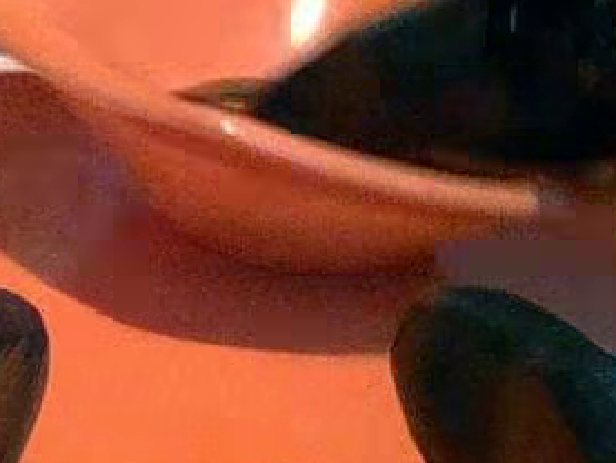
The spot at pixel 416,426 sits 0.107m from the camera.
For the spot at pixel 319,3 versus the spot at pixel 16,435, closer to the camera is the spot at pixel 16,435.
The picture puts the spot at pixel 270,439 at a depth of 0.156m.
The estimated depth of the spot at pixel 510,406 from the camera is 0.085m.
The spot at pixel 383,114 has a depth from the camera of 0.192m.
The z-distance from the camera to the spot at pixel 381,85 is 0.192m.
